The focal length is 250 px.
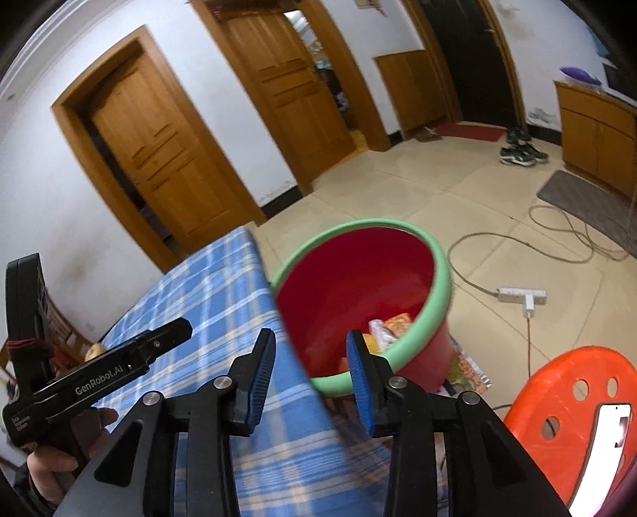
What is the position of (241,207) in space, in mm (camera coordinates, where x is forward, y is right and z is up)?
(2004, -617, 555)

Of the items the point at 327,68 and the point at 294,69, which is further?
the point at 327,68

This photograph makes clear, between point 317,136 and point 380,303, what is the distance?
6.940 feet

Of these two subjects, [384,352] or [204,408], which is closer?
[204,408]

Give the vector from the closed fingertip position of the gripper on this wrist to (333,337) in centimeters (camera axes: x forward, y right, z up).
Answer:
(31.8, 3.7, -8.5)

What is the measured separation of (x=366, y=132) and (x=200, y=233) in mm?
1876

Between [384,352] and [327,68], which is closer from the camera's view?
[384,352]

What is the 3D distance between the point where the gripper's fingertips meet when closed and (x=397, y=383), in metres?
0.062

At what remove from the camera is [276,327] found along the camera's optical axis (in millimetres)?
254

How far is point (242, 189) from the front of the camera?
176.1cm

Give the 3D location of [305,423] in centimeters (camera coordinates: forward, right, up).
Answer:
(16.3, -0.6, -11.6)

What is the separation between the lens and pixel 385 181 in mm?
1579

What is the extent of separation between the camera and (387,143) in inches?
79.14

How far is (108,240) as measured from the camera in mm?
1450

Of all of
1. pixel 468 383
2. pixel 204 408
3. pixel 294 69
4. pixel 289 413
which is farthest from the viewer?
pixel 294 69

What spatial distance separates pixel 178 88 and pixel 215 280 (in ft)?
5.576

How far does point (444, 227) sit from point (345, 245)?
882 millimetres

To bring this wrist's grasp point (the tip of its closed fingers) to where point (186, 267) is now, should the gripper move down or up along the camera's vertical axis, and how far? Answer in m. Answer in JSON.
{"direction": "up", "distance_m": 0.048}

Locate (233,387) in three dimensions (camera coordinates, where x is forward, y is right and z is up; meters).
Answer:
(0.074, -0.027, -0.039)

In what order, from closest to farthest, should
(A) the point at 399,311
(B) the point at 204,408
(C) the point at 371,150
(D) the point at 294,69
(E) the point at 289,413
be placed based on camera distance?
(B) the point at 204,408, (E) the point at 289,413, (A) the point at 399,311, (D) the point at 294,69, (C) the point at 371,150

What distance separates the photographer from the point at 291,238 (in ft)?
5.159

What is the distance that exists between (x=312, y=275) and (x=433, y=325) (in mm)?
232

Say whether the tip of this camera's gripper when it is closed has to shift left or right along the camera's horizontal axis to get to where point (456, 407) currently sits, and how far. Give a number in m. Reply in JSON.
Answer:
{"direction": "right", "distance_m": 0.046}

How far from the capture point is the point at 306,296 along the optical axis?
394 millimetres

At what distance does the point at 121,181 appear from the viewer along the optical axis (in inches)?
67.23

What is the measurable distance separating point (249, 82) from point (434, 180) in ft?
4.817

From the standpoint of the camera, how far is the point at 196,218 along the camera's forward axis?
2022 mm
